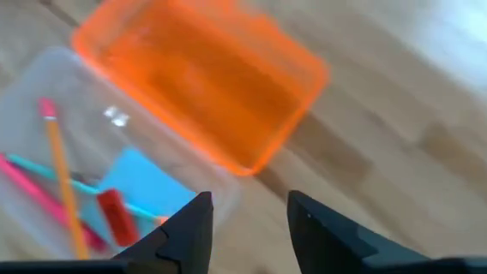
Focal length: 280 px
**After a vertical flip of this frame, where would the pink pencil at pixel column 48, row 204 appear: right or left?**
Left

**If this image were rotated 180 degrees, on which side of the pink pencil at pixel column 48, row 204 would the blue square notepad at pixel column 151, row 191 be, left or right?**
Left

